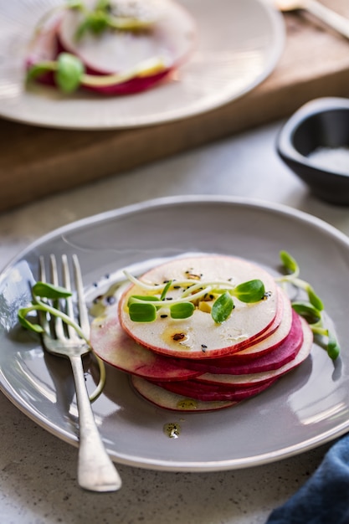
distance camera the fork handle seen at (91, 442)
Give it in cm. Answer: 63.9 centimetres
